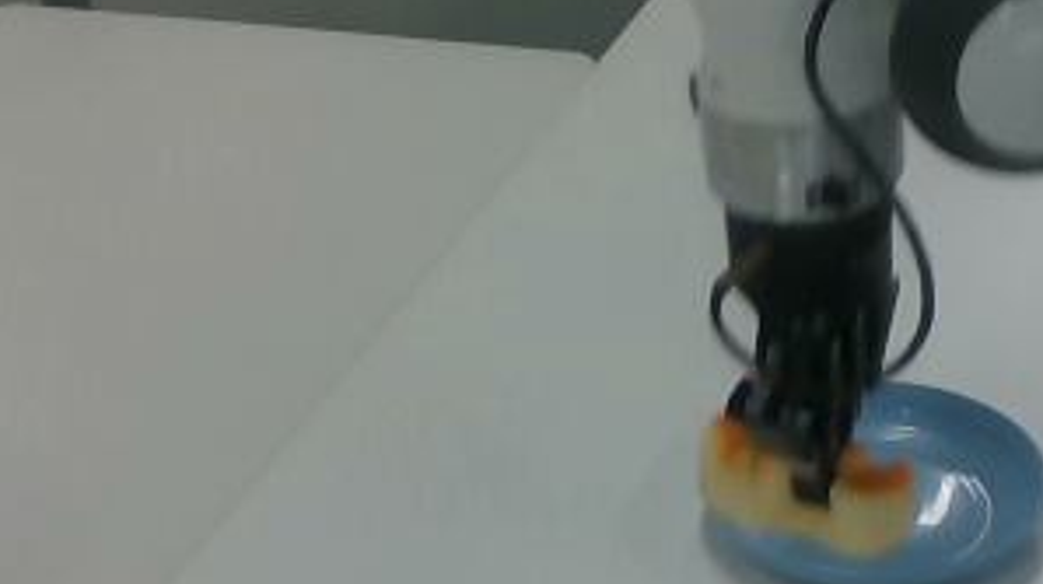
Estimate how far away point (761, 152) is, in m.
0.897
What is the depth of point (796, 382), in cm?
98.3
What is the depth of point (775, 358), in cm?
96.8
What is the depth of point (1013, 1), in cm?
75.7
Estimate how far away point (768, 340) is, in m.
0.970
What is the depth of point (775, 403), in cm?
95.8
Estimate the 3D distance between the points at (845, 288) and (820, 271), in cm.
1.6
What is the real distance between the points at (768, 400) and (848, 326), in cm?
6.5
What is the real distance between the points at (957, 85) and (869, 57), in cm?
10.9
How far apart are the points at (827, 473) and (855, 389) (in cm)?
4.3
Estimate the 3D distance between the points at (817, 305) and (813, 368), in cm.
4.4
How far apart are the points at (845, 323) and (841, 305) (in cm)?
4.9
